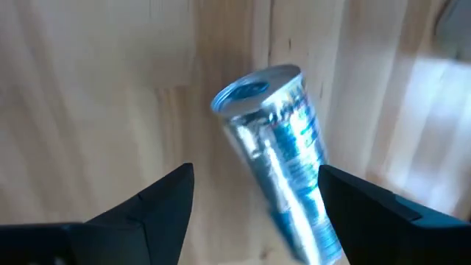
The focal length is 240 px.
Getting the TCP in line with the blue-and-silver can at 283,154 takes 0.011 metres right and 0.005 metres up.
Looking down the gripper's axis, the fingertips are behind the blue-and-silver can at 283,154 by 0.009 metres.
